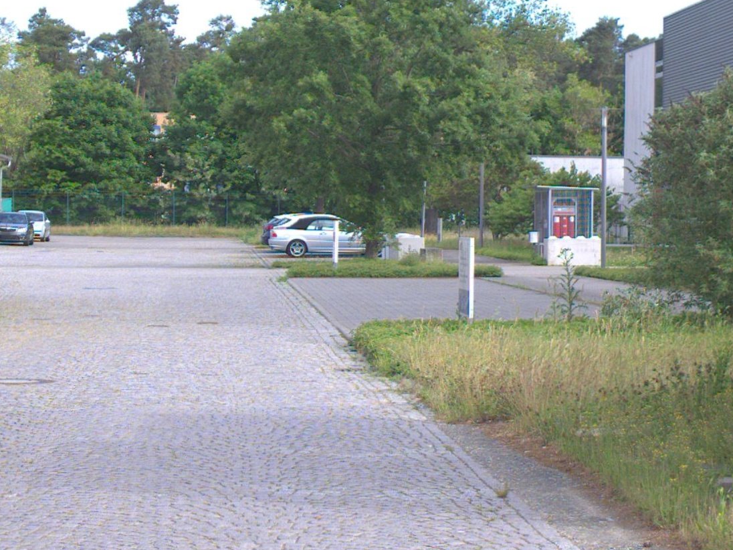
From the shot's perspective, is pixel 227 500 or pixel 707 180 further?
pixel 707 180

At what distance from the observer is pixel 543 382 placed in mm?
16330

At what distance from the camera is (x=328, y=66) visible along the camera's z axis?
224ft

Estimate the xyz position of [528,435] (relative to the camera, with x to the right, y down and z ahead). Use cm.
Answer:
(109, 107, 1555)

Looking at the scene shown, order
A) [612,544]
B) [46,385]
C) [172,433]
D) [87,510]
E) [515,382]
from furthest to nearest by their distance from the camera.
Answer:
[46,385] → [515,382] → [172,433] → [87,510] → [612,544]

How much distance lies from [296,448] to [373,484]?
74.5 inches

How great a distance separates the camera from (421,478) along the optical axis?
13004 mm

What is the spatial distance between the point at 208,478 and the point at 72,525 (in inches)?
76.3

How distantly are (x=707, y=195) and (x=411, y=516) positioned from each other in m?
17.0

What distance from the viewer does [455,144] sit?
64669 millimetres

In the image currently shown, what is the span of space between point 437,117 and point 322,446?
49.0 metres

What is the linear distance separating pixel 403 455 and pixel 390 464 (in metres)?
0.41

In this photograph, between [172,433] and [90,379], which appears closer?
[172,433]

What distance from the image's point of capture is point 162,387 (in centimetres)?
1989

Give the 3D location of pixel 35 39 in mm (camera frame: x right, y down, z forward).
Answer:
(-5259, -3705, 36155)

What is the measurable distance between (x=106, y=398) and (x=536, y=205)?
203ft

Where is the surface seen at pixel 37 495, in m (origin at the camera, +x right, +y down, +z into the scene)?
(-1.73, 1.16, 12.06)

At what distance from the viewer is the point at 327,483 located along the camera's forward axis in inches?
498

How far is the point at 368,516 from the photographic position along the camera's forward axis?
11.4m

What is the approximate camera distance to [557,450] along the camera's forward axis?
14539 mm

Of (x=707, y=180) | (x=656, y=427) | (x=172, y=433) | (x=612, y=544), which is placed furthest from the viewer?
(x=707, y=180)

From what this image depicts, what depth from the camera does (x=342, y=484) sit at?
1267 centimetres

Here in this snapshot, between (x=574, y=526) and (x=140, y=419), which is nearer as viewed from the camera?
(x=574, y=526)
